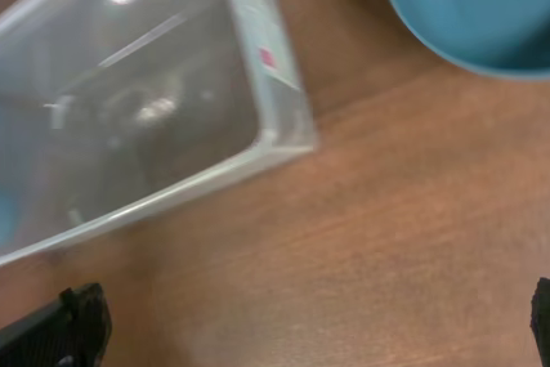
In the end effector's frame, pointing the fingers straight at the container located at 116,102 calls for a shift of 0.192 m to the left and 0.054 m down.
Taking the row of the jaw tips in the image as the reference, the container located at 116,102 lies above it.
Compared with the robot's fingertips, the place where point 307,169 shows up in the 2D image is higher.
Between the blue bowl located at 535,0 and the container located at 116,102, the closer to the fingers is the blue bowl.
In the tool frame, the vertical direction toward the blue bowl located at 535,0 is up.
